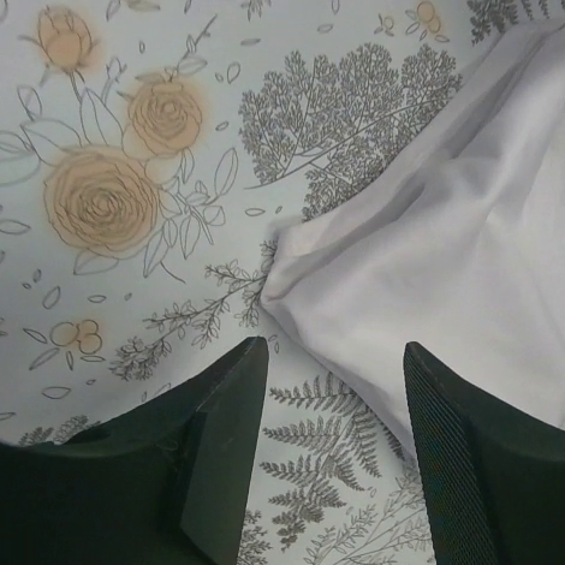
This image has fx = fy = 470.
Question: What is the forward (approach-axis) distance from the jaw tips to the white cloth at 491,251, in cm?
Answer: 8.1 centimeters

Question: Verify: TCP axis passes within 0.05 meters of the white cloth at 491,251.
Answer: nope

